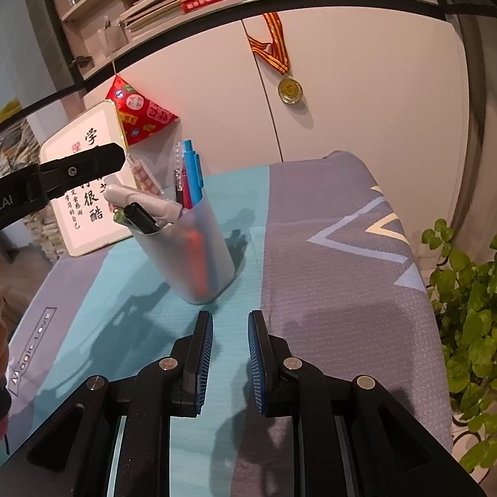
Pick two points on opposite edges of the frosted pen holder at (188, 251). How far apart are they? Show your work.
Actual span ≈ 6.4 cm
Opposite edges: (160, 272), (224, 240)
Span in pixels = √((224 - 160)² + (272 - 240)²) = 72 px
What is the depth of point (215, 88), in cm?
47.2
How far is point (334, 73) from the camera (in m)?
0.379
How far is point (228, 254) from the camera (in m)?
0.235
